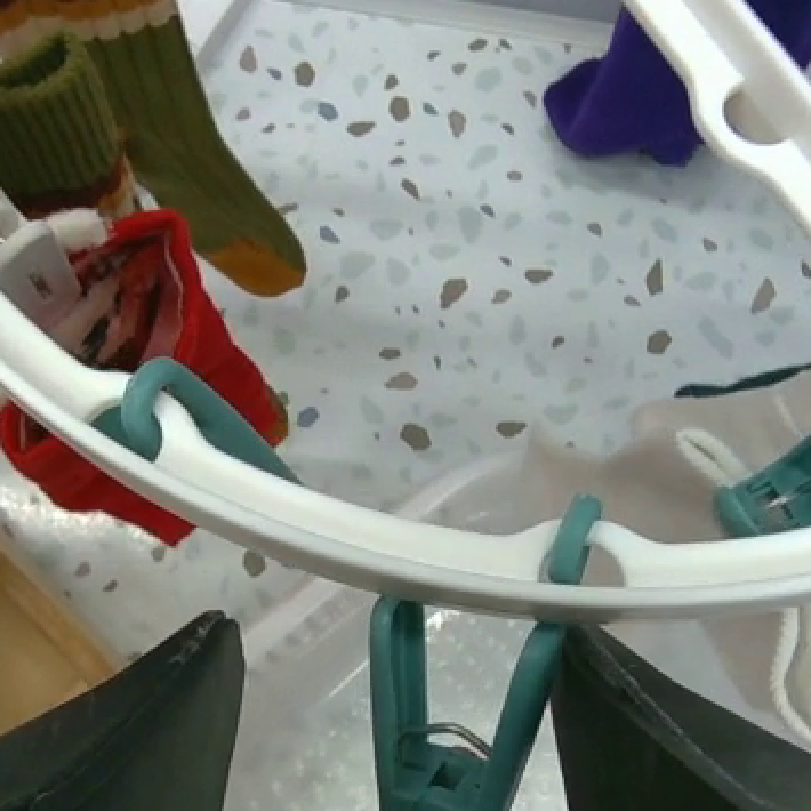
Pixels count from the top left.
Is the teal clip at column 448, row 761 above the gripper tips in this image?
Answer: No.
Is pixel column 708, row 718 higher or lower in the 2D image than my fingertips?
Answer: Lower.
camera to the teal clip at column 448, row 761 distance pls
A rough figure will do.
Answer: 12 cm.
